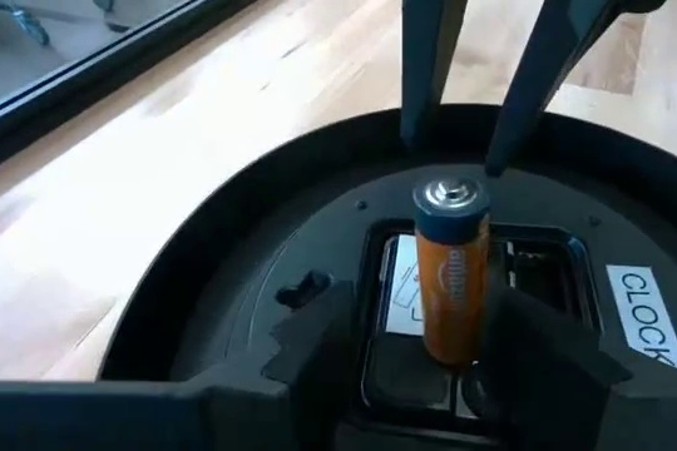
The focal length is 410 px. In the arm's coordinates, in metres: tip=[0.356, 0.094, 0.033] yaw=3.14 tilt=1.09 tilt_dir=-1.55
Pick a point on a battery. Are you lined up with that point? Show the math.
Battery: pixel (451, 199)
Spot straight below the gripper: (419, 299)
Gap right in the image ≈ 0.006 m
Gap up in the image ≈ -0.006 m, after correcting for the viewing angle (in raw pixels, the point is above the landing spot)
Image right, in the arm's axes = (cos(yaw), sin(yaw)) = (cos(3.14), sin(3.14)) = (-1.000, 0.002)
Image up, in the arm's axes = (-sin(yaw), cos(yaw)) = (-0.002, -1.000)
Move = gap right * image right + gap up * image up = 0.006 * (-1.000, 0.002) + (-0.006) * (-0.002, -1.000) = (-0.006, 0.006) m
Goal = tip + move = (0.356, 0.094) + (-0.006, 0.006) = (0.350, 0.100) m
Distance to move = sqrt((-0.006)^2 + 0.006^2) = 0.008 m
Lined up (within 0.02 m)? 0.008 < 0.02, so yes
